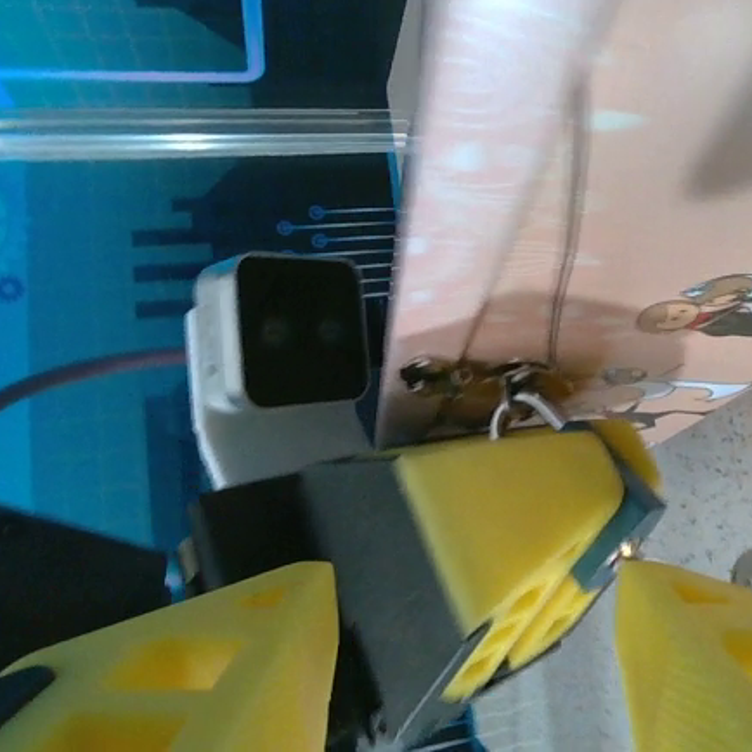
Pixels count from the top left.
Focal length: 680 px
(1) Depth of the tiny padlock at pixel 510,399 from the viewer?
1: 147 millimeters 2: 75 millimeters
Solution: 1
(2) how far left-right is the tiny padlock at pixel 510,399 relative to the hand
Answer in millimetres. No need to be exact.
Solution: 8 millimeters to the right
